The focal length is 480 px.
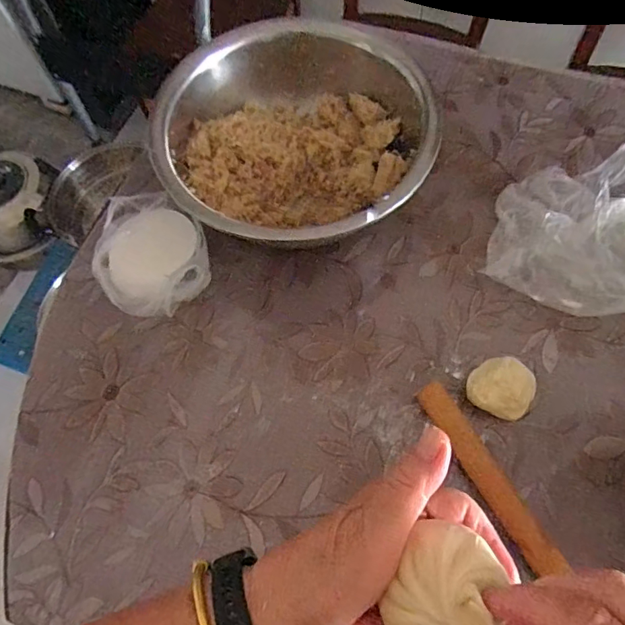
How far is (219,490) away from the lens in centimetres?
48.6

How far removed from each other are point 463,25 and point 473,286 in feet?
3.271

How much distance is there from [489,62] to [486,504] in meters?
0.621

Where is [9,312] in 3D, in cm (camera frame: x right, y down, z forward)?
(-90.1, -0.1, 143.5)

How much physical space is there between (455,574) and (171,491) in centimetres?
34.8

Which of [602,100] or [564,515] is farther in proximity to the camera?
[602,100]

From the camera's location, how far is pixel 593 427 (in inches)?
19.76

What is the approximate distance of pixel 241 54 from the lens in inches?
22.98

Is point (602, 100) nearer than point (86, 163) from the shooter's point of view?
Yes

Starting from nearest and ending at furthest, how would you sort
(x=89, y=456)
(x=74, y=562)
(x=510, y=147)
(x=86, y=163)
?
(x=74, y=562), (x=89, y=456), (x=510, y=147), (x=86, y=163)

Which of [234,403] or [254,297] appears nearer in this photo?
[234,403]

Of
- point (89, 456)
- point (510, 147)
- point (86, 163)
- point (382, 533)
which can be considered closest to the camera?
point (382, 533)

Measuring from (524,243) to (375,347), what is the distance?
0.206 metres

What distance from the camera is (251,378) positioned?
53.3cm

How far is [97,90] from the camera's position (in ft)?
4.475

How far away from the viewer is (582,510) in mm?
475

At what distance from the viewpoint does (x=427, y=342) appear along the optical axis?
540mm

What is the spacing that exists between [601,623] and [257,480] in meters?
0.355

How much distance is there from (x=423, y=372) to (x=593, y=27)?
115.6 cm

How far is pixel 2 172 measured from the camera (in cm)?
135.5

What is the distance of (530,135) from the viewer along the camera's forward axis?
66.3 cm

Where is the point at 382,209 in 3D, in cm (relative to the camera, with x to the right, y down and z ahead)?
(7.0, -10.3, 48.6)

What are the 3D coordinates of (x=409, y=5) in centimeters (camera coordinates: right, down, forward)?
(25.2, -80.1, 125.9)
